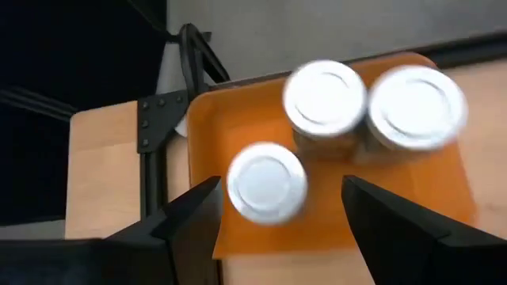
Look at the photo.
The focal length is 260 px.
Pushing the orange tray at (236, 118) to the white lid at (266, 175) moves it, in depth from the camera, closer
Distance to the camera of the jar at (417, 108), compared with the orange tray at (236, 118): closer.
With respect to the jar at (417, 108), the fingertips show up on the left side of the frame.
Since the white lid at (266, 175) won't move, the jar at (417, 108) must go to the left in the image to meet it.
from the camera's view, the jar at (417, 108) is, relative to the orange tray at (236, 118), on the right.
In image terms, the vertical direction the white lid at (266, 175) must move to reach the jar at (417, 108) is up.
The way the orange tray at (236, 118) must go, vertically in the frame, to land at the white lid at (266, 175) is down.
